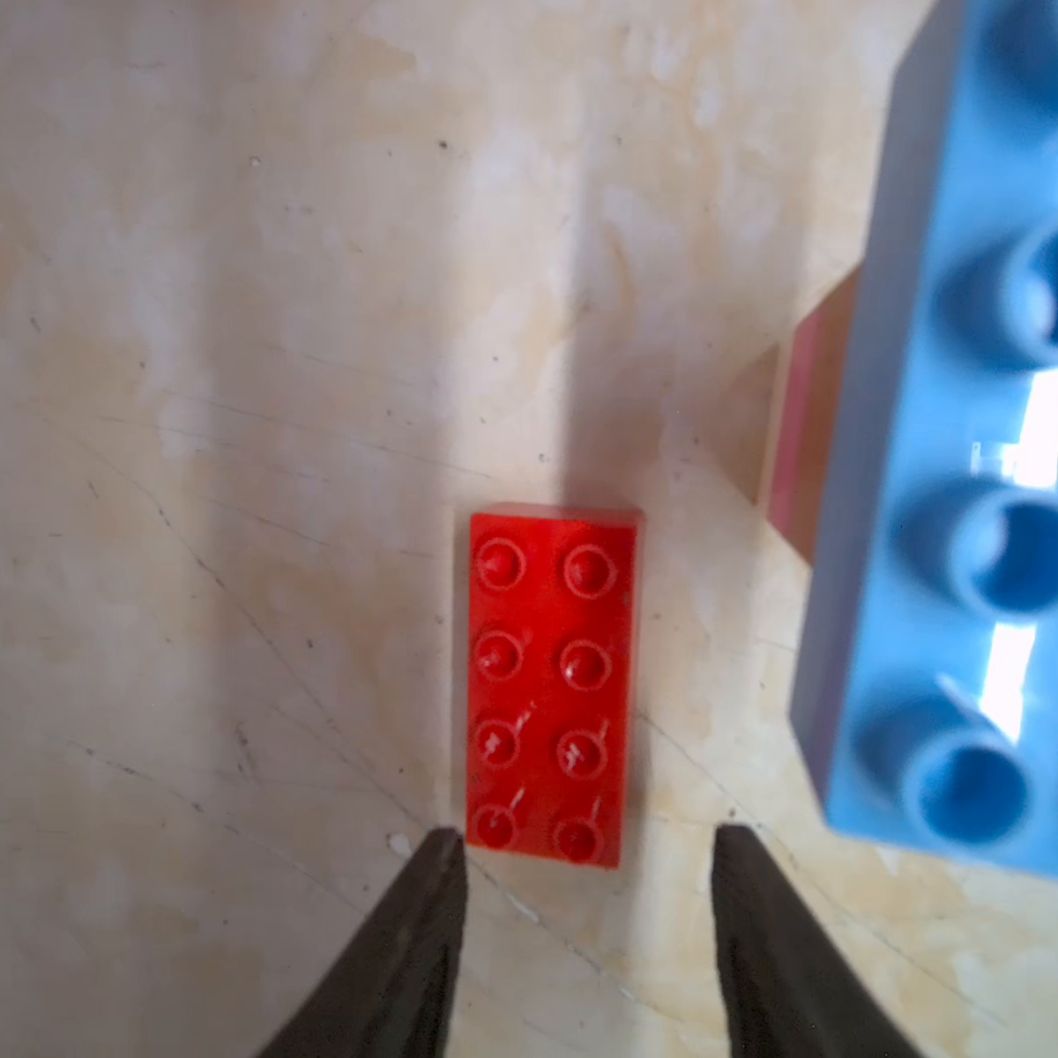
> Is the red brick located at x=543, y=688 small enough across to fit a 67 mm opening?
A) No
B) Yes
B
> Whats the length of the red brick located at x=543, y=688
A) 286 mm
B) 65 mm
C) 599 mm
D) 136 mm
B
